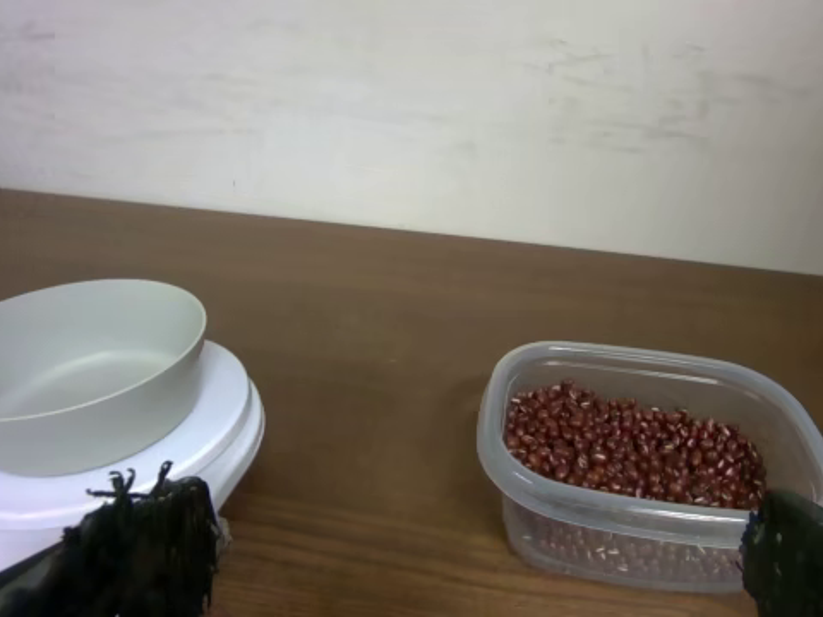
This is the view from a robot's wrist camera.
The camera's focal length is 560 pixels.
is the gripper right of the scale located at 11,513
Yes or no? yes
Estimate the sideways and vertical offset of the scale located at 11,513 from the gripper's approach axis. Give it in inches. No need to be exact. left 8 inches, down 4 inches
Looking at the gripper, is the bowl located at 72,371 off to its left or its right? left
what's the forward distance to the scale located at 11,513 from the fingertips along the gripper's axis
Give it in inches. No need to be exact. 4 inches
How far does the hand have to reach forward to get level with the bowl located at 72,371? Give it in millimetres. 193 millimetres
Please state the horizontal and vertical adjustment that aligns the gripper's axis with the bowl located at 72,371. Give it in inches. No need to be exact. left 9 inches, down 4 inches
